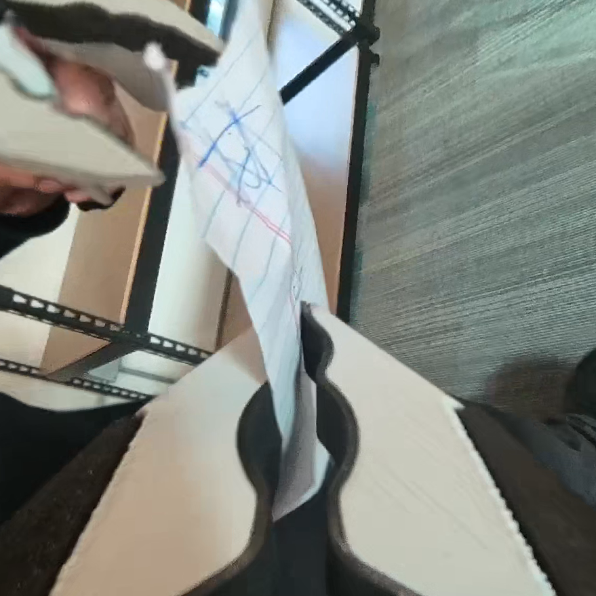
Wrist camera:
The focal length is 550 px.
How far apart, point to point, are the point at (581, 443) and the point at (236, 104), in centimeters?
About 88.5 cm, straight-line.

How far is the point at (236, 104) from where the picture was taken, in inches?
4.3 in from the camera.

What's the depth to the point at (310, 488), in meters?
That's 0.128 m.

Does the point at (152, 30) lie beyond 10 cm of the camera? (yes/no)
yes

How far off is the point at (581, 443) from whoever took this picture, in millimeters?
821 mm.

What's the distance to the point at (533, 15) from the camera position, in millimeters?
Looks like 1448 mm.

